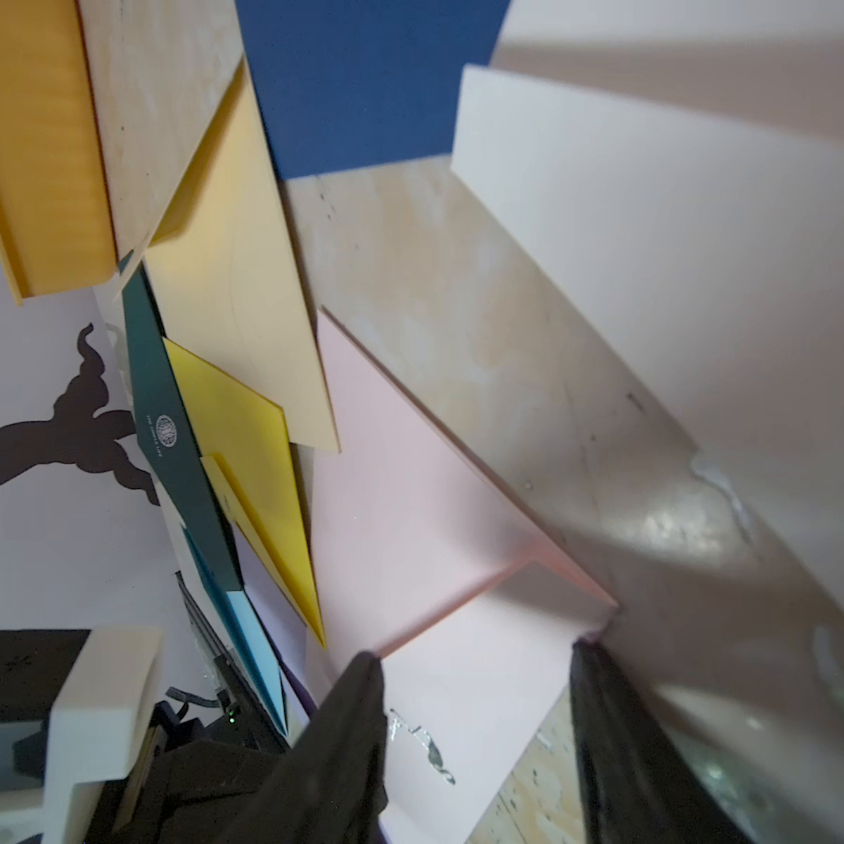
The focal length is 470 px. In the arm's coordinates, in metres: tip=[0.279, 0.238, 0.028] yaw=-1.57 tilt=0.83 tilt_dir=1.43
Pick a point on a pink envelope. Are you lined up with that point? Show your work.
Pink envelope: at (450, 590)
Where the gripper would land, going straight down: (540, 627)
Gap right in the image ≈ -0.032 m
Gap up in the image ≈ -0.010 m, after correcting for the viewing angle (in raw pixels, the point is above the landing spot)
Image right, in the arm's axes = (cos(yaw), sin(yaw)) = (cos(-1.57), sin(-1.57)) = (0.001, -1.000)
Image up, in the arm's axes = (-sin(yaw), cos(yaw)) = (1.000, 0.001)
Move = gap right × image right + gap up × image up = -0.032 × (0.001, -1.000) + (-0.010) × (1.000, 0.001) = (-0.010, 0.032) m
New position = tip + move = (0.279, 0.238) + (-0.010, 0.032) = (0.269, 0.270) m
Distance to move = √((-0.010)² + 0.032²) = 0.034 m
Lined up (within 0.02 m)? 0.034 ≥ 0.02, so no
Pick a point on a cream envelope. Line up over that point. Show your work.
Cream envelope: at (225, 283)
Where the gripper would land, going straight down: (540, 627)
Gap right in the image ≈ -0.169 m
Gap up in the image ≈ 0.055 m
Image right, in the arm's axes = (cos(yaw), sin(yaw)) = (cos(-1.57), sin(-1.57)) = (0.001, -1.000)
Image up, in the arm's axes = (-sin(yaw), cos(yaw)) = (1.000, 0.001)
Move = gap right × image right + gap up × image up = -0.169 × (0.001, -1.000) + 0.055 × (1.000, 0.001) = (0.055, 0.169) m
New position = tip + move = (0.279, 0.238) + (0.055, 0.169) = (0.334, 0.407) m
Distance to move = √(0.055² + 0.169²) = 0.178 m
Lined up before moving (within 0.02 m)? 0.178 ≥ 0.02, so no
